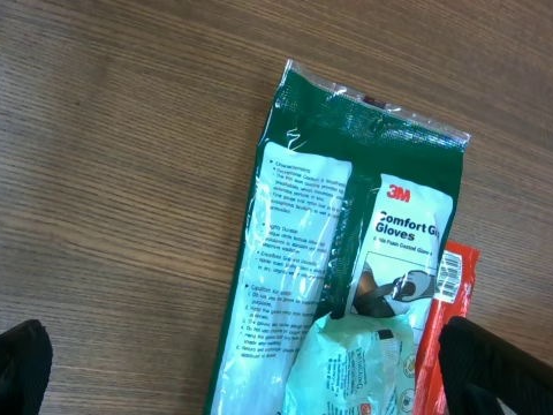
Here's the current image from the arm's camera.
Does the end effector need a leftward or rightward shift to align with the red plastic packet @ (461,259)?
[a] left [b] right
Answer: [b] right
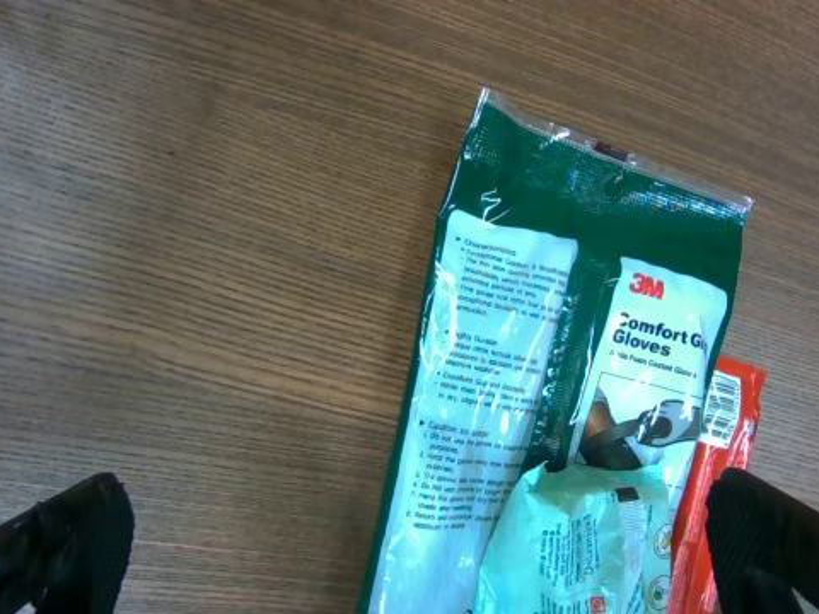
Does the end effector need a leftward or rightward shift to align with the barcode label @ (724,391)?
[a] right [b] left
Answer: [a] right
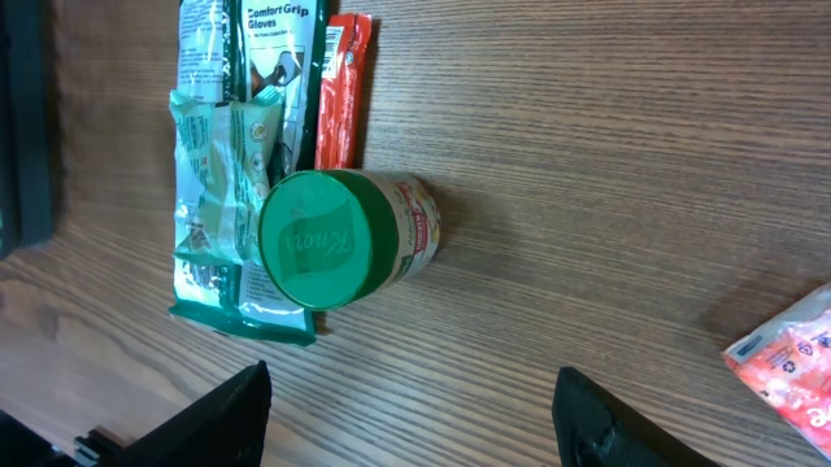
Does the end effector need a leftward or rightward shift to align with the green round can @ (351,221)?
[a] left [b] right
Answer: [a] left
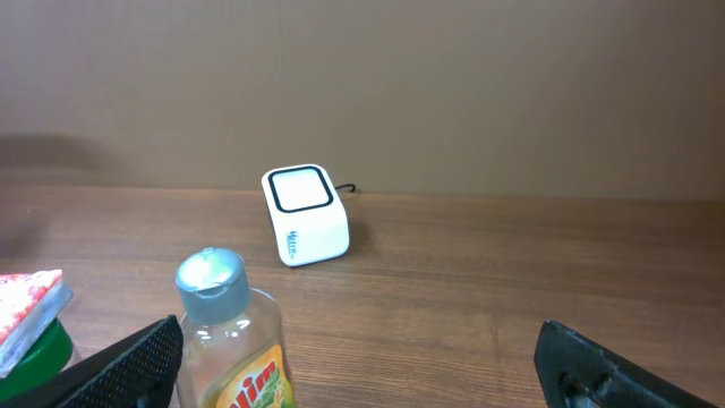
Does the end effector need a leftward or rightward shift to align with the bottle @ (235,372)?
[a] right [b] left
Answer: [b] left
